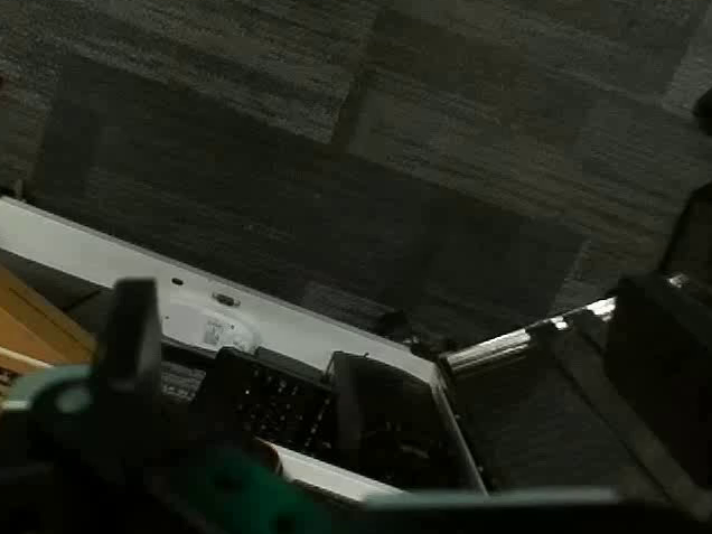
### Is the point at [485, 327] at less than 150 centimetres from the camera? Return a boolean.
false

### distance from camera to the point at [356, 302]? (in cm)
The distance between the lens and the point at [356, 302] is 204.3 centimetres.

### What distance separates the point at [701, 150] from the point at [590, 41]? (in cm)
The distance separating the point at [701, 150] and the point at [590, 41] is roughly 37.7 centimetres.

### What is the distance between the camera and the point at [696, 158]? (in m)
The camera sees the point at [696, 158] at a depth of 2.059 metres.

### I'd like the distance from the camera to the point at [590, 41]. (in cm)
Measured from the camera, the point at [590, 41] is 197.3 centimetres away.

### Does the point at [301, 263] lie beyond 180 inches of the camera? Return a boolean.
false

